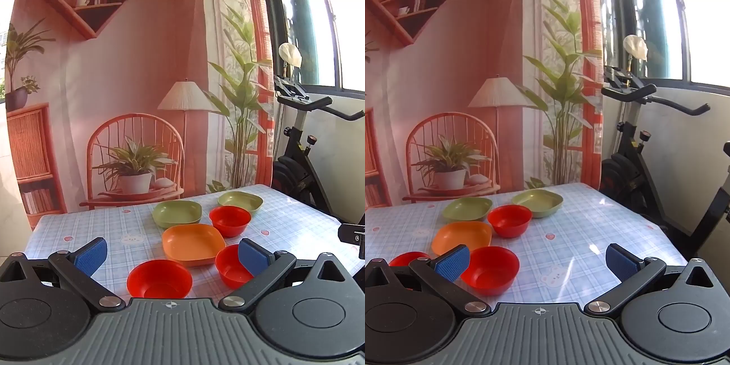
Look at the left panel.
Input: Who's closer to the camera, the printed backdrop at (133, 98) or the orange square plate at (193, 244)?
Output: the orange square plate
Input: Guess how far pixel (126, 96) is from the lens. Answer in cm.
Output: 74.0 centimeters
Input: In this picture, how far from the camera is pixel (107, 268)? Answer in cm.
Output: 43.0 centimeters
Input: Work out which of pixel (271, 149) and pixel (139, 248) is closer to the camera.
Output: pixel (139, 248)
